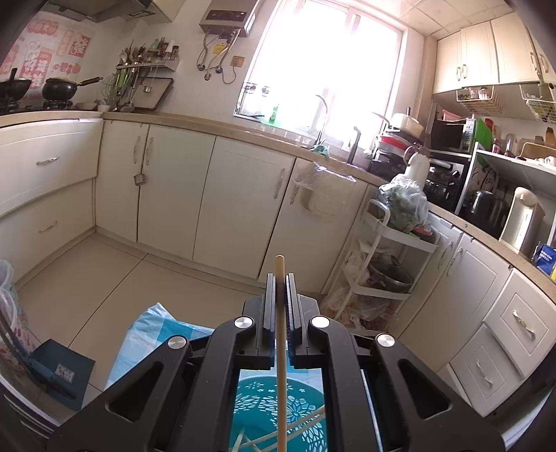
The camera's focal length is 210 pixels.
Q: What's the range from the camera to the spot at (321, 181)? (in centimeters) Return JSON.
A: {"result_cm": 80.2}
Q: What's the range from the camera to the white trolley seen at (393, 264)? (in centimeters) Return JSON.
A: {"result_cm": 92.1}
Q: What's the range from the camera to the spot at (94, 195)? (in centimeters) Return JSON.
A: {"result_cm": 92.0}
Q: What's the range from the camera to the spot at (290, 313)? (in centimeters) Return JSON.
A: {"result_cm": 8.5}
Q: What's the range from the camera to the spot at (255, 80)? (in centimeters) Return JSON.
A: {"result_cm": 125.3}
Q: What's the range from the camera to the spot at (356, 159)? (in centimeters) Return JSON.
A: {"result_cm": 143.2}
